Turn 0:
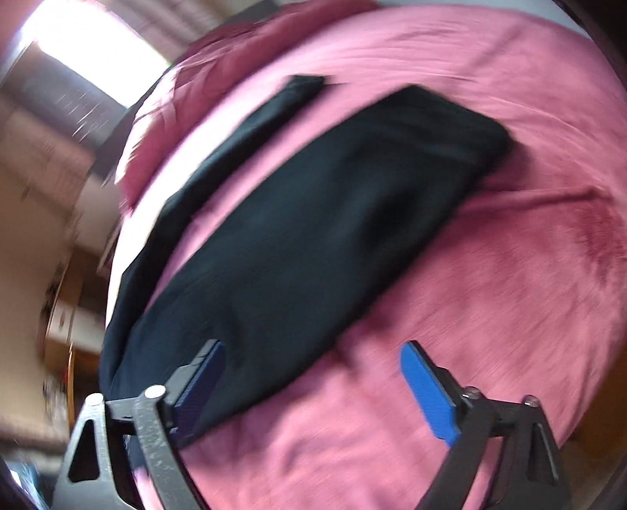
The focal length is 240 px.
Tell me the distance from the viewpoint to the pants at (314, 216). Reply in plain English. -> Roughly 8.5 inches.
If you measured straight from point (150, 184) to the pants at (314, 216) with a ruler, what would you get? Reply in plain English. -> Around 38.7 inches.
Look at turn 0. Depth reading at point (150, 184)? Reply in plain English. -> Roughly 32.1 inches from the viewpoint.
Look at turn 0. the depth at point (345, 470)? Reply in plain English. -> 5.2 inches or so.
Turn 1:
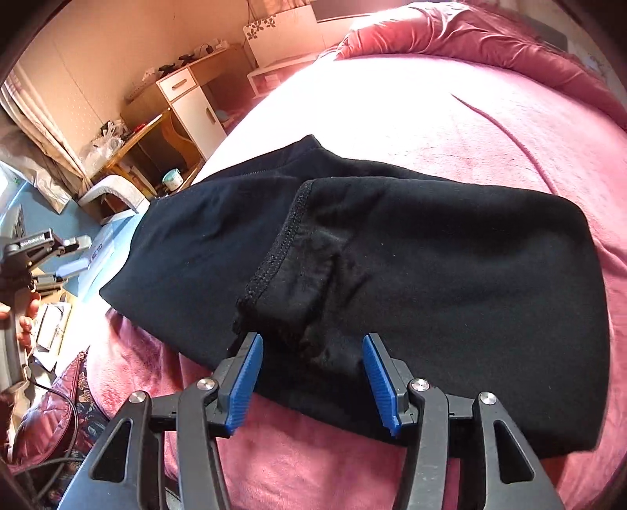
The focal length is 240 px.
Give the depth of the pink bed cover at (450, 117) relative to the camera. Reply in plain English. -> It's roughly 9.9 inches from the lens.
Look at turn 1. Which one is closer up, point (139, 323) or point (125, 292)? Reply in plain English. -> Pretty sure it's point (139, 323).
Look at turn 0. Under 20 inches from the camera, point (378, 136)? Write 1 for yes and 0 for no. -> 1
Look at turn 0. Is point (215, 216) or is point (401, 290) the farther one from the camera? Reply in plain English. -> I'd go with point (215, 216).
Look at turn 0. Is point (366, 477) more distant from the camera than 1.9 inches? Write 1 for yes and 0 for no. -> 1
